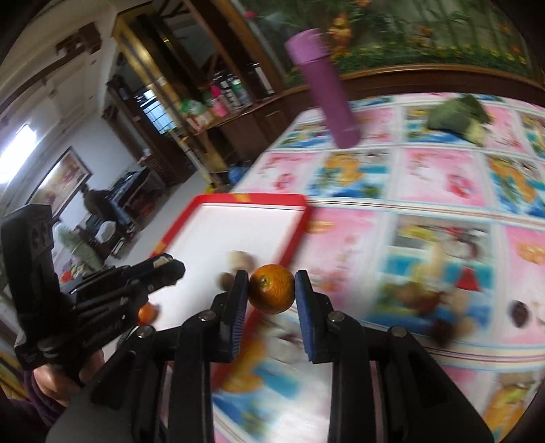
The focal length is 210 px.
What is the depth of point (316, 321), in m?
0.076
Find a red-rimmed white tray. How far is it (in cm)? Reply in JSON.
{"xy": [262, 225], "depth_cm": 29.6}
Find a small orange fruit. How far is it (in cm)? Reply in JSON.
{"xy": [271, 294], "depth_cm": 11.2}
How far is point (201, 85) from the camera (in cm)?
170.3
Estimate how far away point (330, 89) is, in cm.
27.4
